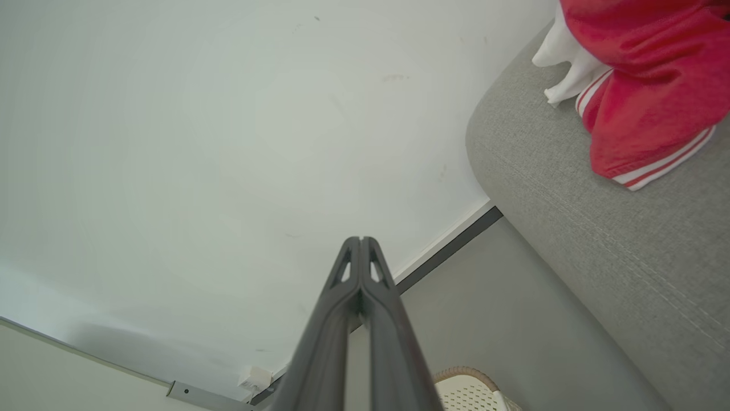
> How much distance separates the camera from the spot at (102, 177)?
around 60.0 cm
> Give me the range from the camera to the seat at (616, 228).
around 18.9 cm
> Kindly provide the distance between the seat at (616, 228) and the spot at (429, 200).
around 49.4 cm
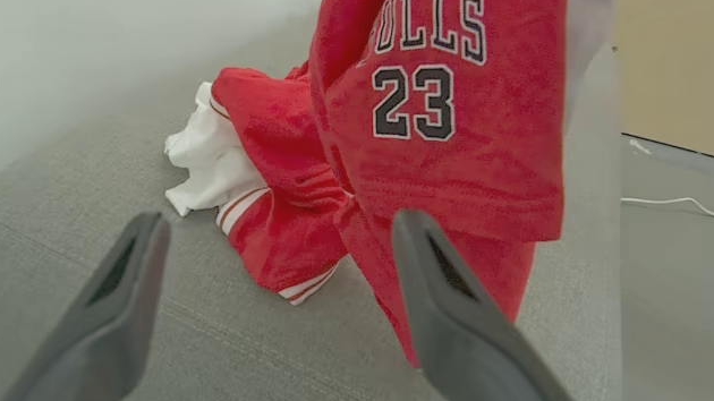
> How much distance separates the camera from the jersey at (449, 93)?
around 24.1 cm
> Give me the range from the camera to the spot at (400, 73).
around 24.4 cm
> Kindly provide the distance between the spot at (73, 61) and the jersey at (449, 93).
around 59.3 cm
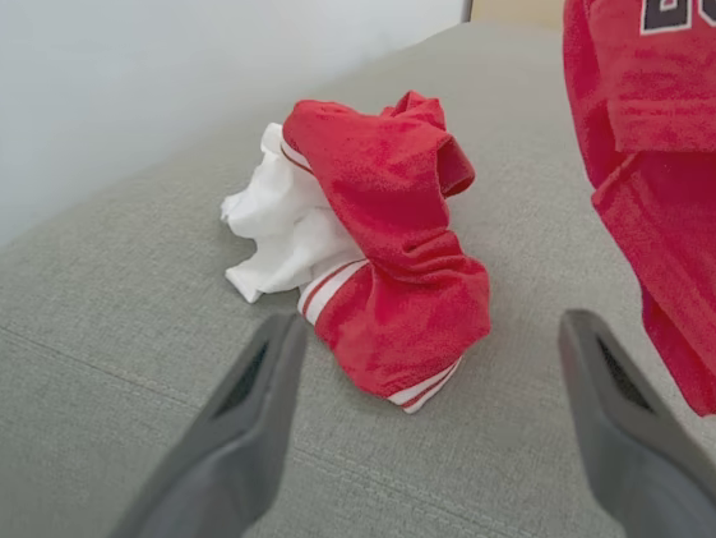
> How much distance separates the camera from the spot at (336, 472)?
around 31.6 cm
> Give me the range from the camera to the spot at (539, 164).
around 53.5 cm
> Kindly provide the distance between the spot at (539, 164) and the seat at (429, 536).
around 34.9 cm
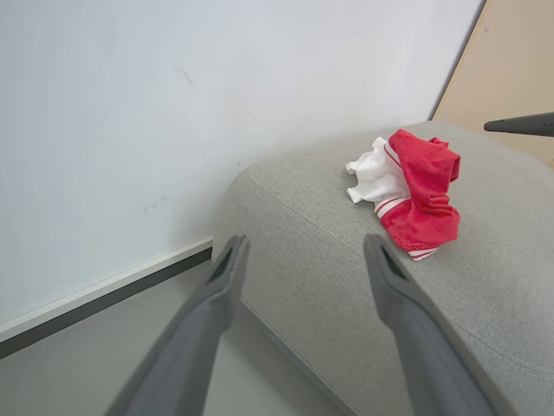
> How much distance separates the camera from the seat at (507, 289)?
around 31.8 cm
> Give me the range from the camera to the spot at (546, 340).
around 28.0 cm
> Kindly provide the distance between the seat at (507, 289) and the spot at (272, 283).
around 31.9 cm
